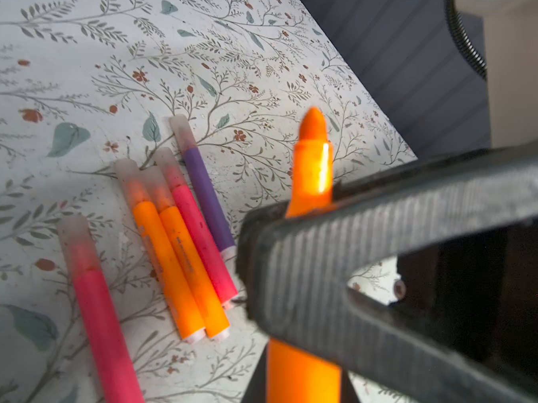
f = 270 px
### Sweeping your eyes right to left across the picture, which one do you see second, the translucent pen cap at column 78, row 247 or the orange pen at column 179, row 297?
the translucent pen cap

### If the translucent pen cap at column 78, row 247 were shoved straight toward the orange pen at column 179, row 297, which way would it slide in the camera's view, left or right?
right

